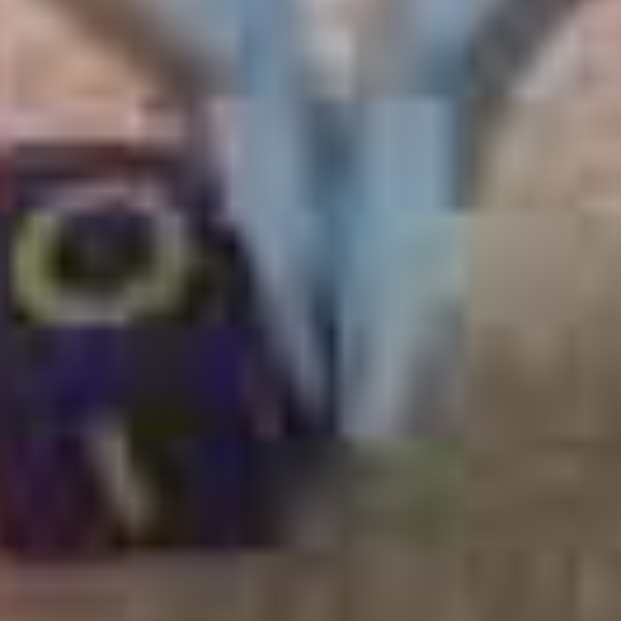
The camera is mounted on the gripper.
Of the two, the surface at (303, 331) and the surface at (543, 77), the farther is the surface at (543, 77).
Looking through the camera, the surface at (232, 585) is about one hundred seventy-six millimetres away.
The z-distance from the camera to the surface at (261, 176) is one hundred fifty-seven millimetres.
The surface at (91, 134) sits two hundred thirty millimetres from the camera.
The range from the camera to the surface at (585, 21) is two hundred forty millimetres.
The direct distance between the surface at (543, 77) and the surface at (261, 176) works out to eighty-eight millimetres.
The 3D distance between the surface at (91, 134) and the surface at (232, 585) comes to eighty-four millimetres.
